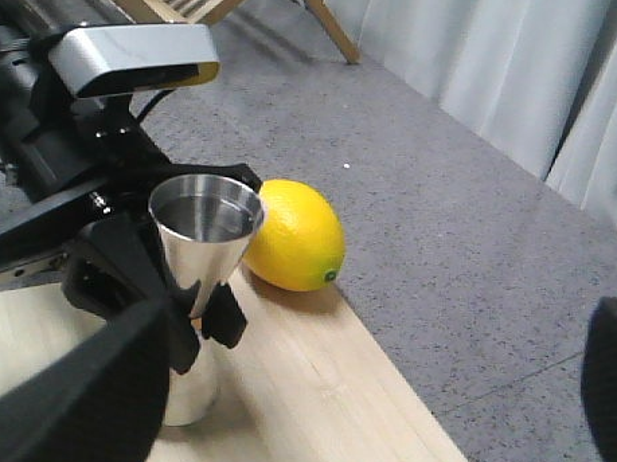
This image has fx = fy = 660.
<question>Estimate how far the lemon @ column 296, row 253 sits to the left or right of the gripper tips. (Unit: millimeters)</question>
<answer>I'd say 53 mm to the left.</answer>
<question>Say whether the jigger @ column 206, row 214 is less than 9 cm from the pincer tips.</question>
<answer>no</answer>
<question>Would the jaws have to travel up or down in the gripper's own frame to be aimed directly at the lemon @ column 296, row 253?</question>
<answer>Go down.</answer>
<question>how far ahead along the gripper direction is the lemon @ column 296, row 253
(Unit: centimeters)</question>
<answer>25.8 cm or so.</answer>
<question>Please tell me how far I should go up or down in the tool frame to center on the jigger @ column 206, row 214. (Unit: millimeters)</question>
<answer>It's 49 mm down.</answer>
